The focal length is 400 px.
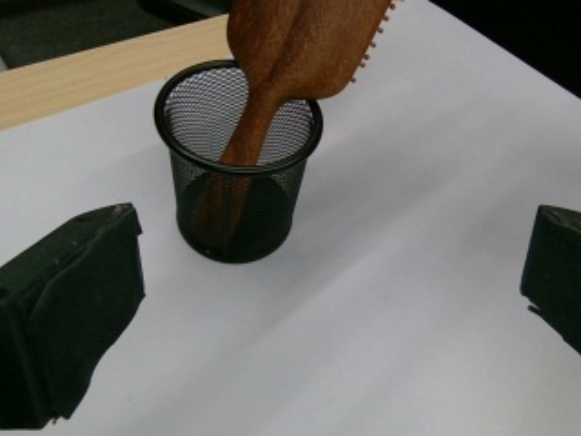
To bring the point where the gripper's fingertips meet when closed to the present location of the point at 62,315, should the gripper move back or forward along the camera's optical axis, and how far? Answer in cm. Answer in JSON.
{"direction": "back", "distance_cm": 4.7}

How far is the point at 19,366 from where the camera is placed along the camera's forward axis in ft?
0.193

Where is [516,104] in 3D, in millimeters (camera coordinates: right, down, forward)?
(251, -126, 426)

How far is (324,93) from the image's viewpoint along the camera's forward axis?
0.221m

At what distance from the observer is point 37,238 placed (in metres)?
0.263

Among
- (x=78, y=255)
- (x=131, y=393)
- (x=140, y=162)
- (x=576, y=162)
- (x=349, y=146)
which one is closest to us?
(x=78, y=255)

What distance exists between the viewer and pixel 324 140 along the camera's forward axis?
0.350m

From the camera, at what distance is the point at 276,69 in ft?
0.714

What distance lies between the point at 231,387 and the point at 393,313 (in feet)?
0.379

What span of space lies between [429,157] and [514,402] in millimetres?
208

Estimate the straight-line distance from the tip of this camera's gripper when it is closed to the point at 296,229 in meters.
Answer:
0.182

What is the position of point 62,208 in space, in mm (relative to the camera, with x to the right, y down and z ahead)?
(-157, -7, 278)

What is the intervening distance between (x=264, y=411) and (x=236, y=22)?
0.719 ft

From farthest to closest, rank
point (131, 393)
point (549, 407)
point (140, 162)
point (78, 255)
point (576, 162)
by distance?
point (576, 162)
point (140, 162)
point (549, 407)
point (131, 393)
point (78, 255)

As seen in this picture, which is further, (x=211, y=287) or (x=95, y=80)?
(x=95, y=80)

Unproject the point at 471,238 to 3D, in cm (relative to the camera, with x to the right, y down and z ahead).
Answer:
(14.6, 1.7, 31.2)

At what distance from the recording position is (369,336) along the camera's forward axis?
0.254 metres

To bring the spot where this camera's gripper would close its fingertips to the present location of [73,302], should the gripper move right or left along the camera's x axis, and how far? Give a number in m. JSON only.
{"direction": "left", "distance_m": 0.051}

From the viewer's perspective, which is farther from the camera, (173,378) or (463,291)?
(463,291)

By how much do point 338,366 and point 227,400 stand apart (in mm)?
68

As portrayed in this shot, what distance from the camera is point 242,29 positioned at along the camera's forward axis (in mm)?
221

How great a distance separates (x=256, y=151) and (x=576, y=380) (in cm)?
26.1

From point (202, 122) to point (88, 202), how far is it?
0.103m

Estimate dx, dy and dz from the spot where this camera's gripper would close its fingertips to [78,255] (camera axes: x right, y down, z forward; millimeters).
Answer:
(-51, 4, -42)

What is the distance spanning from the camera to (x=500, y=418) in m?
0.235

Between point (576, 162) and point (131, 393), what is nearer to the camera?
point (131, 393)

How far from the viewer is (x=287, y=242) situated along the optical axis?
0.938 ft
